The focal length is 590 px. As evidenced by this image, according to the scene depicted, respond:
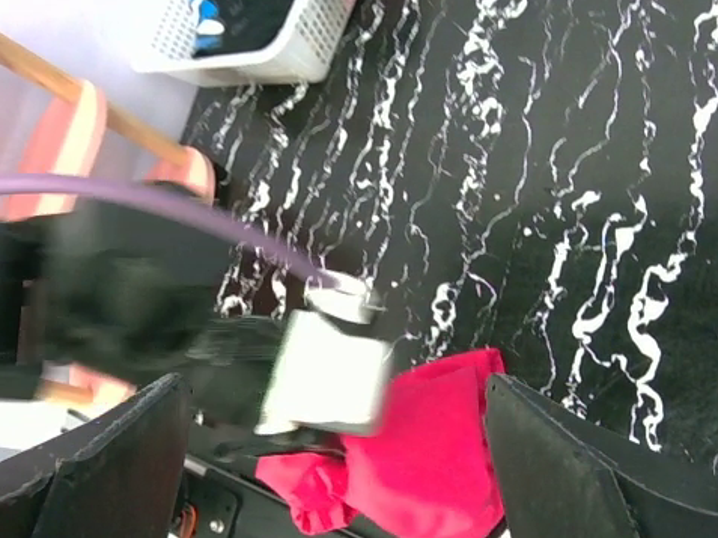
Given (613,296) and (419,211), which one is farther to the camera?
(419,211)

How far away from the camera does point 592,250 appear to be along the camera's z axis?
478 mm

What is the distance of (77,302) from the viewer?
10.14 inches

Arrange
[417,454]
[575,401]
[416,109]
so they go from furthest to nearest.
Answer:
[416,109], [575,401], [417,454]

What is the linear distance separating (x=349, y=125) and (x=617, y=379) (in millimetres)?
414

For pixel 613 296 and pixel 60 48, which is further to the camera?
pixel 60 48

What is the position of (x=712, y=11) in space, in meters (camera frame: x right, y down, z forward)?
(0.281, -0.204, 0.490)

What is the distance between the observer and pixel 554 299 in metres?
0.481

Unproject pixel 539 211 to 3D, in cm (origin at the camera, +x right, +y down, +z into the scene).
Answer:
(15.5, -4.9, 51.7)

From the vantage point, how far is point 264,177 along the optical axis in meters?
0.763

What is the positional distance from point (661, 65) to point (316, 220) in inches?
14.27

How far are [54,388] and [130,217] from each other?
61.1 centimetres

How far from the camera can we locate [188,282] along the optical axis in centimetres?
24.6

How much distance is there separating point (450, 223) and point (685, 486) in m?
0.496

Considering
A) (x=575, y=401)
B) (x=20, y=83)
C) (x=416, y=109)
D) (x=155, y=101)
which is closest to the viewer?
(x=575, y=401)

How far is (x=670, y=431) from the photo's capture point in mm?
399

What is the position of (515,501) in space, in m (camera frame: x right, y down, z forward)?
(0.033, 0.049, 0.122)

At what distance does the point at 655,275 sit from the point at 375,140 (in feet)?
1.094

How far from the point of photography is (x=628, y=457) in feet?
0.298

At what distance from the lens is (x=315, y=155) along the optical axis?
717 mm

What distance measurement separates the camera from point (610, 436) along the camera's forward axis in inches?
4.00

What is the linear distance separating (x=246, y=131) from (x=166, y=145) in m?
0.110

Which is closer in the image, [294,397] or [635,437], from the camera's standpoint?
[294,397]
